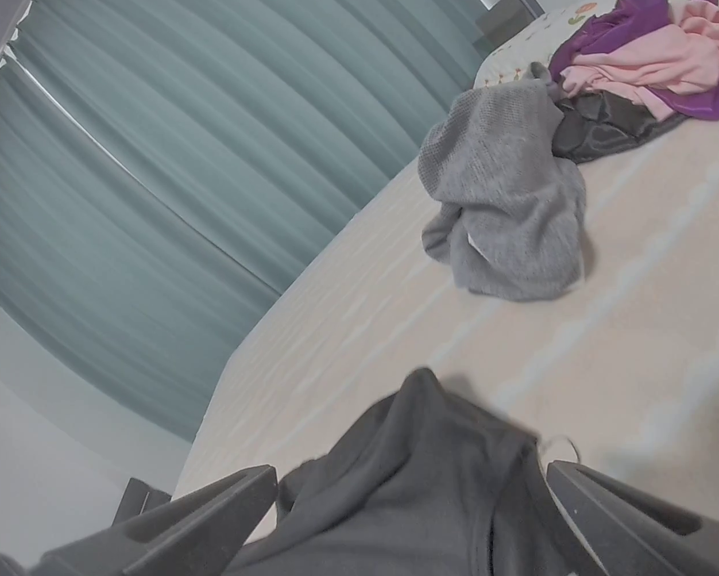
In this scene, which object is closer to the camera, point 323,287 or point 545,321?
point 545,321

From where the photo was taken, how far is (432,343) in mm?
256

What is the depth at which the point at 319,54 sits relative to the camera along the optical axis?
113.0 cm

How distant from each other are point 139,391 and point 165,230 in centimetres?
129.4

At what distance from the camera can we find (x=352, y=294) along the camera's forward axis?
20.34 inches

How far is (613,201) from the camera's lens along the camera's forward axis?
0.19 meters

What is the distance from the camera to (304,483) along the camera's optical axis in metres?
0.23

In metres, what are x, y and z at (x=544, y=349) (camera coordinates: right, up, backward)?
(0.115, -0.037, -0.161)

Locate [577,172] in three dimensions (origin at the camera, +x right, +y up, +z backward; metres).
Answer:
(0.206, 0.119, -0.235)

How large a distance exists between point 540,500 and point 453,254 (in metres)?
0.21

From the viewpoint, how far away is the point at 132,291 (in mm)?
1550

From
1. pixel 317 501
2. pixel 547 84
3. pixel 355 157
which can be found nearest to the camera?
pixel 317 501

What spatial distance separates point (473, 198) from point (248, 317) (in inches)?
63.27

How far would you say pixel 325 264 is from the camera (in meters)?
0.91

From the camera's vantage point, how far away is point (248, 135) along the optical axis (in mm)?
1263

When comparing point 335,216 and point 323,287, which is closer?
point 323,287

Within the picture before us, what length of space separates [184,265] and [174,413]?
1.26 m

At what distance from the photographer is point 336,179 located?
1360 millimetres

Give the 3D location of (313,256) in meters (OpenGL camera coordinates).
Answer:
(-0.231, 0.157, -1.500)

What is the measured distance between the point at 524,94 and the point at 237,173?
4.475 ft

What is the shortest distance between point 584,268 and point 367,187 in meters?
1.29

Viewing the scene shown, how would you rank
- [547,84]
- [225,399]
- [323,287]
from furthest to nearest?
1. [225,399]
2. [323,287]
3. [547,84]

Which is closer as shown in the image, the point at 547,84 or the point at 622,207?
the point at 622,207
